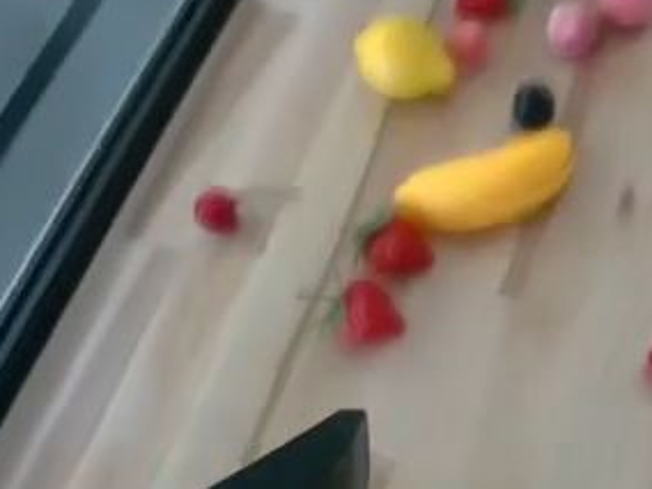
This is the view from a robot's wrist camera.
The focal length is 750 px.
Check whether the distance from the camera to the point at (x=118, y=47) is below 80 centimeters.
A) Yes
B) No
B

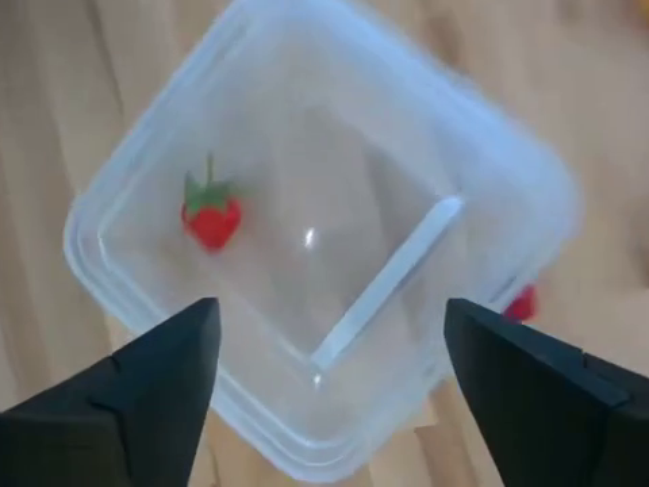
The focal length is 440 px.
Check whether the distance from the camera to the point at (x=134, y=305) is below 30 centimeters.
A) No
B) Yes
B

